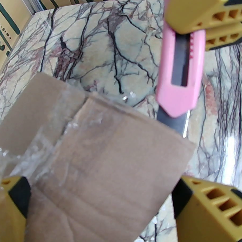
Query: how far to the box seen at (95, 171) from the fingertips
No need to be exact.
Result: 1 centimetre
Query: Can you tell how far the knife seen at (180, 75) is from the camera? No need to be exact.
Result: 9 centimetres
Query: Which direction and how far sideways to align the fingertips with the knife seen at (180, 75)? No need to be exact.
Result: 5 centimetres to the right
